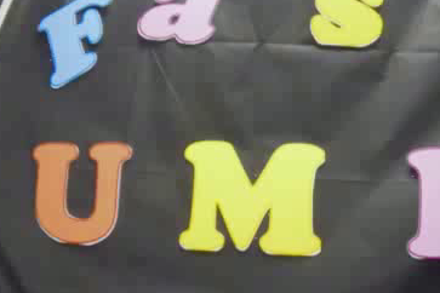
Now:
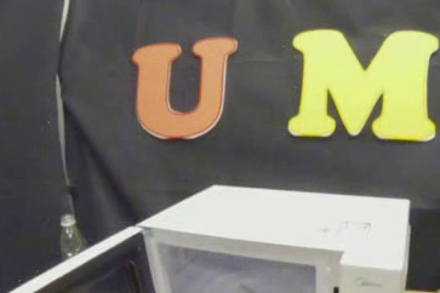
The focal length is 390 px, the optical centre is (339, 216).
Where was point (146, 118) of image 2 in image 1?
[44, 219]
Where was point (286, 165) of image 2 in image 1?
[178, 278]
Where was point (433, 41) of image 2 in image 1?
[320, 154]
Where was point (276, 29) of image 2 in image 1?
[170, 137]
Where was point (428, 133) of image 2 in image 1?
[313, 248]
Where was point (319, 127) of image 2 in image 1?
[208, 242]
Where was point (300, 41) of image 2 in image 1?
[191, 152]
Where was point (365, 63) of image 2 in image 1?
[253, 177]
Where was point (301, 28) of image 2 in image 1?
[193, 137]
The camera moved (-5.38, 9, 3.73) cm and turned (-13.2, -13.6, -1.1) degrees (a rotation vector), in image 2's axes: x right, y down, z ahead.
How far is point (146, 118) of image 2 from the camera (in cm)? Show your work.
Match in image 1: (44, 219)
Lens distortion: too large to triangulate
Estimated depth ≈ 98.6 cm
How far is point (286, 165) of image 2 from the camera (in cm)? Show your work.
Match in image 1: (178, 278)
Lens distortion: too large to triangulate
Estimated depth ≈ 98.1 cm
